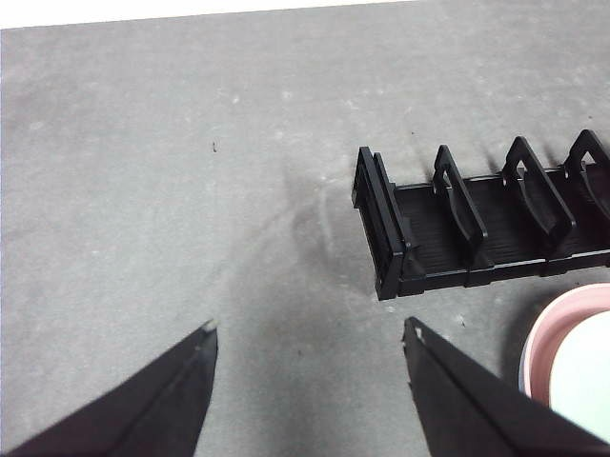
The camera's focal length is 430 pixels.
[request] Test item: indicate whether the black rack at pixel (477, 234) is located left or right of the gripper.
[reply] right
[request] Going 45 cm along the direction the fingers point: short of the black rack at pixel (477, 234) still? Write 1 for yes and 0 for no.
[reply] 0
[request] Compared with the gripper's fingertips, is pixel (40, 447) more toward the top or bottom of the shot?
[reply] bottom
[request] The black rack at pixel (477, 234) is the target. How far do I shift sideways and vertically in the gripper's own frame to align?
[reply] right 13.5 cm and down 5.8 cm
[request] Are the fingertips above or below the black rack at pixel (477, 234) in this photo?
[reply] below
